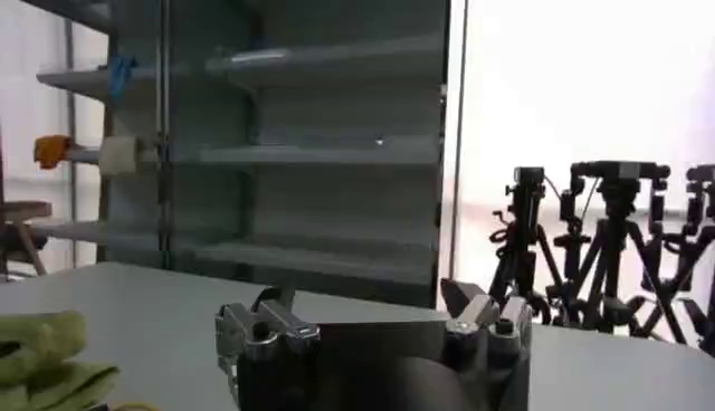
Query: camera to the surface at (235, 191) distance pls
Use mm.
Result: Around 1627 millimetres
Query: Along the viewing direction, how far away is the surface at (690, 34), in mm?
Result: Around 1329 millimetres
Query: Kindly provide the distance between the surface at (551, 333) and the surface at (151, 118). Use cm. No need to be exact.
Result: Around 205 centimetres
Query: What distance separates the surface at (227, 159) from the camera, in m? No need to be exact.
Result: Around 1.32 metres
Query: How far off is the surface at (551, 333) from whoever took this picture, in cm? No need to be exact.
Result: Around 56 centimetres
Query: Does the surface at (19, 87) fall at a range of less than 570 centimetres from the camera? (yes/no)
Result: Yes
